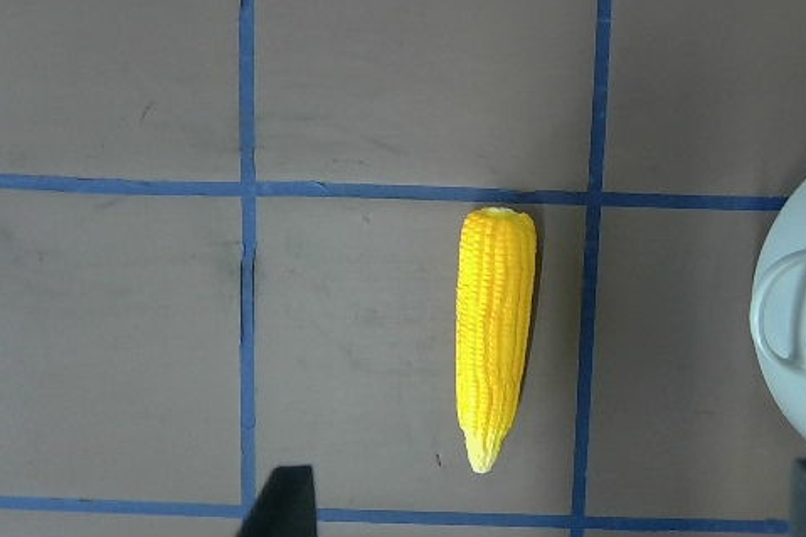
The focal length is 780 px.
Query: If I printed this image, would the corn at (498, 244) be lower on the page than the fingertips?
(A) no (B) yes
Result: (A) no
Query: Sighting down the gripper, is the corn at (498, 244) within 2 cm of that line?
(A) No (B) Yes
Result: (B) Yes
